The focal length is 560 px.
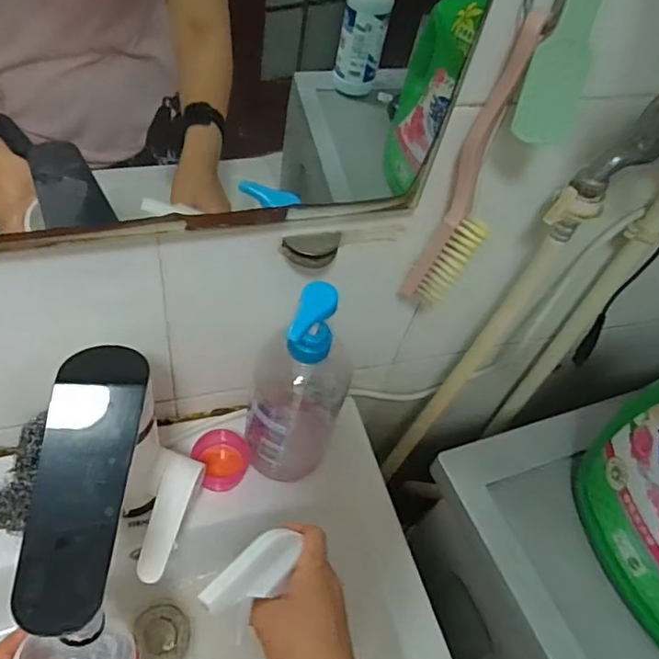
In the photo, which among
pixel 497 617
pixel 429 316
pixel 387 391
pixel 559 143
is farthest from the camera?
pixel 387 391

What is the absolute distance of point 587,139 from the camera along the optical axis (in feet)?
1.489

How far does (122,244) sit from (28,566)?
21.3 centimetres

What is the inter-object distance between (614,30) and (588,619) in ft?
1.447

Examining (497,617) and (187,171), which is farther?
(187,171)

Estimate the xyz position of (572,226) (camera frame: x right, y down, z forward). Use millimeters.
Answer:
(195, -85, 475)

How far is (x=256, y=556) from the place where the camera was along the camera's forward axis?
407mm

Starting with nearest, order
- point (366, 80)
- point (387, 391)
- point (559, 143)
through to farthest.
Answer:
point (559, 143) → point (387, 391) → point (366, 80)

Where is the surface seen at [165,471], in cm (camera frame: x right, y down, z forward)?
(-14.5, 12.4, 48.7)

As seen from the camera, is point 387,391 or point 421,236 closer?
point 421,236

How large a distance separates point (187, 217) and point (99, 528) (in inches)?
8.13

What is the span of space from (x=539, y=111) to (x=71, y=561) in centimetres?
39.8

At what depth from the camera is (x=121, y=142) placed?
2.947 ft

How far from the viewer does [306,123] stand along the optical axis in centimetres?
86.6

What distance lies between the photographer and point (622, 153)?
434 millimetres

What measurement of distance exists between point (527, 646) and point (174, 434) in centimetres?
37.0

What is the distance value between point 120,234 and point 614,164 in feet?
1.193

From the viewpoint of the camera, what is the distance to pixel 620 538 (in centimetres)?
48.8

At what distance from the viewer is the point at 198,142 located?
65.4cm

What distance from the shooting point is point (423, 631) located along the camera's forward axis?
528 millimetres

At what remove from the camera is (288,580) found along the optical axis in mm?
414

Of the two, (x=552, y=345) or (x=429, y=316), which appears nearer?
(x=429, y=316)

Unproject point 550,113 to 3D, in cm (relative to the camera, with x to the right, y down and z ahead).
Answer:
(14.1, -14.0, 37.4)
